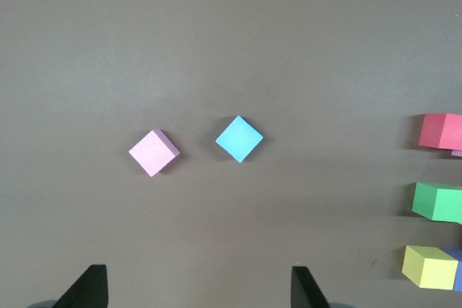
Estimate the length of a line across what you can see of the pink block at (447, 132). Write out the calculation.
Actual size ≈ 5.9 cm
Edges: (446, 148), (449, 114)
Size in pixels = √((449 − 446)² + (148 − 114)²) = 34 px
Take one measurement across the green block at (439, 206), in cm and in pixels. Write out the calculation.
Actual size ≈ 6.6 cm
Edges: (437, 220), (444, 184)
Size in pixels = √((444 − 437)² + (220 − 184)²) = 37 px
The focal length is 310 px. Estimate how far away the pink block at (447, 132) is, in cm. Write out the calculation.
Distance from the camera = focal length × actual size / size in pixels = 310 × 5.9 / 34 = 53.8 cm
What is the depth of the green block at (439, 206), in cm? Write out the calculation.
Distance from the camera = focal length × actual size / size in pixels = 310 × 6.6 / 37 = 55.3 cm
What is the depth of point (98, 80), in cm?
60.1
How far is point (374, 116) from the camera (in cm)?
59.6
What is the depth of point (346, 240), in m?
0.637
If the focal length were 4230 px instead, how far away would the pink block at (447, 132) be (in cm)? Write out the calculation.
Distance from the camera = focal length × actual size / size in pixels = 4230 × 5.9 / 34 = 734.0 cm
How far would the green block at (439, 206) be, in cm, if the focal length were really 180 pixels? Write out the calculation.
Distance from the camera = focal length × actual size / size in pixels = 180 × 6.6 / 37 = 32.1 cm
